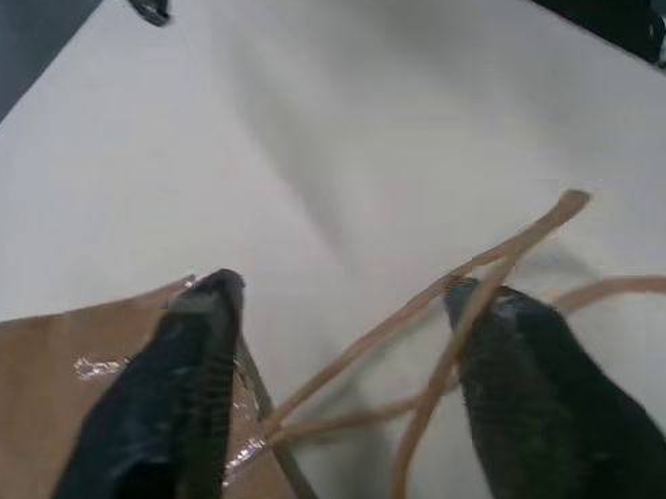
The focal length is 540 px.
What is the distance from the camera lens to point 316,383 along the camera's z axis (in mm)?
135

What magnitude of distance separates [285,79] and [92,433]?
0.612 feet

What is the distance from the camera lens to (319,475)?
12.3 centimetres

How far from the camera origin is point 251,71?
244 millimetres

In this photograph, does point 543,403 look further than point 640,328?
No

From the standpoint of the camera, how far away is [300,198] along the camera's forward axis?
0.181 metres

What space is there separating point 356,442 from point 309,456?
1.2 cm

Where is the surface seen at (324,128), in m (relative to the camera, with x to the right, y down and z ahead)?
(-0.003, -0.044, 0.192)

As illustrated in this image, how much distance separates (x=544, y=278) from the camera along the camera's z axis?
0.378 ft

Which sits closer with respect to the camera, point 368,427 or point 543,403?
point 543,403

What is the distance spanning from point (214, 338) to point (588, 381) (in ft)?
0.164

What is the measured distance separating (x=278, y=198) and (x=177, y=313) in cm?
11.0

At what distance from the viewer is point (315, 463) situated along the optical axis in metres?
0.125

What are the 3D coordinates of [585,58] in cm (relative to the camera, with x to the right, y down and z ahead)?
(6.7, -5.1, 14.6)

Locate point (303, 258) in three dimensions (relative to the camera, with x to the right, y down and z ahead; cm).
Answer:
(-0.9, 0.3, 16.5)

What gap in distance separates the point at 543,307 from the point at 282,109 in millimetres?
156

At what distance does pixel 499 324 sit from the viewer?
0.260ft

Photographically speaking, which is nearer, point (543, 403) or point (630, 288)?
point (543, 403)

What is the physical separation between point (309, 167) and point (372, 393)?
0.089 metres

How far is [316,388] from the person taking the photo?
0.442ft

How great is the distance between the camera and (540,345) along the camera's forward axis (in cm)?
7.5
